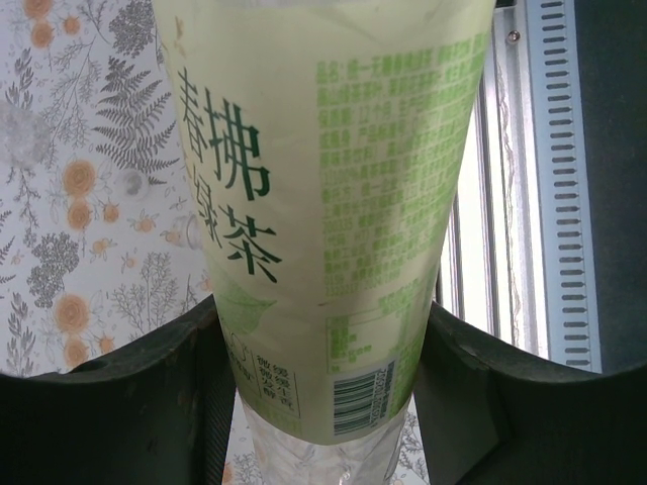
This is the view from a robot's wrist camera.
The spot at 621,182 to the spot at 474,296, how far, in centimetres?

Approx. 15.8 cm.

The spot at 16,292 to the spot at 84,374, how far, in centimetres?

Approx. 47.3 cm.

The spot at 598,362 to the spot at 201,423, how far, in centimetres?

Approx. 36.0 cm.

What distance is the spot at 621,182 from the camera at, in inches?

Approx. 13.3 in.

